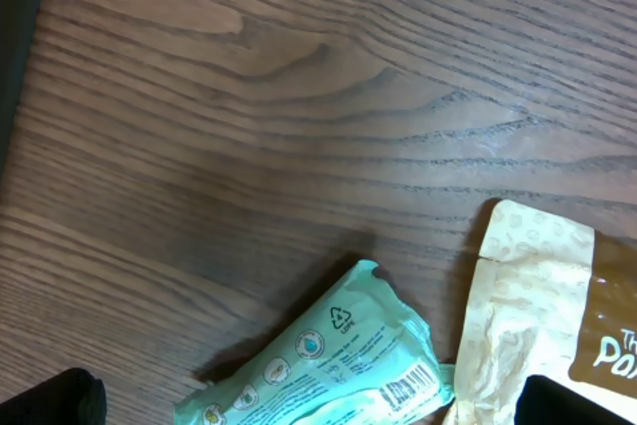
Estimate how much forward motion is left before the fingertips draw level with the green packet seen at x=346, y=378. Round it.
8 cm
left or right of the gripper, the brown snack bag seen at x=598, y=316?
Right
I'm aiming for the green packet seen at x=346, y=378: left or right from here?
Right
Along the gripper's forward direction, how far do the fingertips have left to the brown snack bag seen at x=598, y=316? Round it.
7 cm
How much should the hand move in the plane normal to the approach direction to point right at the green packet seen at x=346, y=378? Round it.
2 cm to the right; 7 cm down
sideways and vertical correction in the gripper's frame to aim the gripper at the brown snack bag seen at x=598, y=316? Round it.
12 cm to the right; 3 cm down
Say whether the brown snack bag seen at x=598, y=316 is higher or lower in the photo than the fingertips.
Higher
